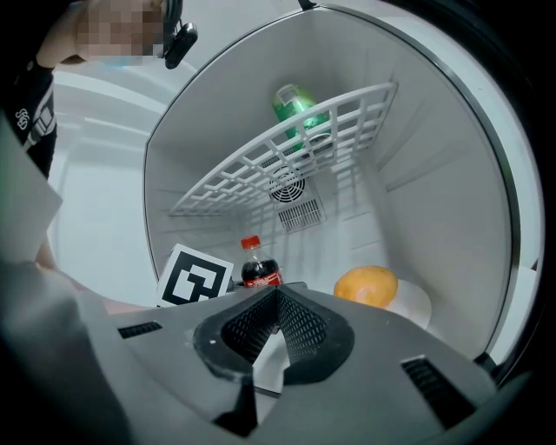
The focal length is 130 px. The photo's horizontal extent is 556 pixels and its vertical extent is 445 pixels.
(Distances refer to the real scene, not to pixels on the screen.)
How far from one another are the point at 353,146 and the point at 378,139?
0.040 m

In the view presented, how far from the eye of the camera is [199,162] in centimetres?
28.3

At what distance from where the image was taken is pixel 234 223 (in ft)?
1.119

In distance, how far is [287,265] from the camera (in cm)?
29.4

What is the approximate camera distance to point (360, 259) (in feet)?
0.758

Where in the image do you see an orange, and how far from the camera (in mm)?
(366, 285), 132 mm

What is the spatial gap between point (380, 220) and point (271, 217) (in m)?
0.230

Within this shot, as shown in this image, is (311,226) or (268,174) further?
(311,226)

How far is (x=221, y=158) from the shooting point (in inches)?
12.07

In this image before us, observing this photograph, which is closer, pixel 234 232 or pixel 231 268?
pixel 231 268

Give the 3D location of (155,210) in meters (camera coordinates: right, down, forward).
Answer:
(-0.212, -0.019, 0.178)

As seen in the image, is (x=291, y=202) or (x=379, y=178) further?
(x=291, y=202)

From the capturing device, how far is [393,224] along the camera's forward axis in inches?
7.18

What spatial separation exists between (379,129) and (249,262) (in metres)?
0.264

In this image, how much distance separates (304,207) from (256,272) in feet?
0.540

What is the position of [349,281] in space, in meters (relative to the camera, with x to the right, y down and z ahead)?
(0.094, 0.078, 0.152)

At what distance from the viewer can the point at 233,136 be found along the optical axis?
0.255 m

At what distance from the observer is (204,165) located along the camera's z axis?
300 mm
